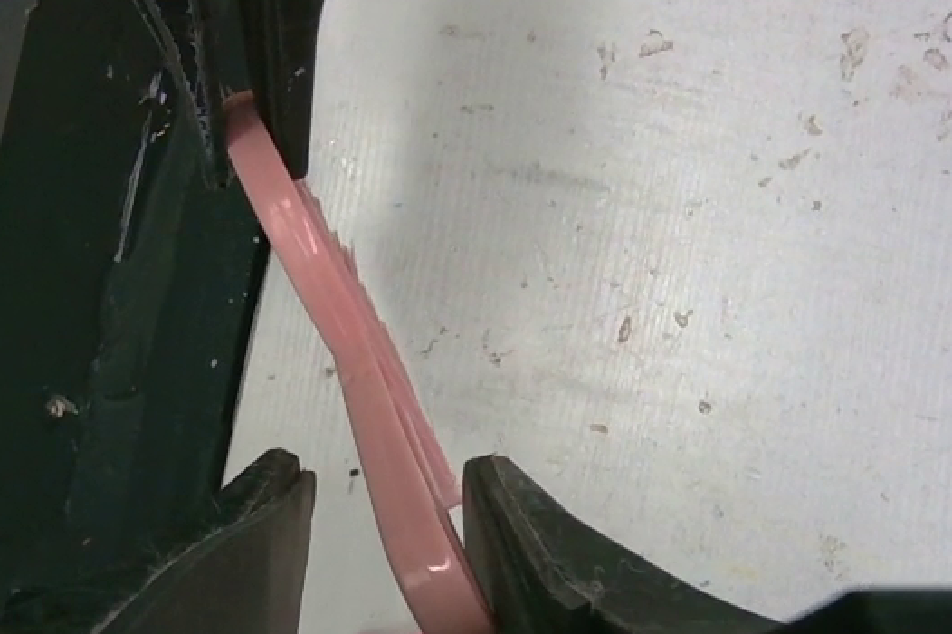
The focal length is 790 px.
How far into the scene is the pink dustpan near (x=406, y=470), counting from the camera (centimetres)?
Roughly 12 centimeters
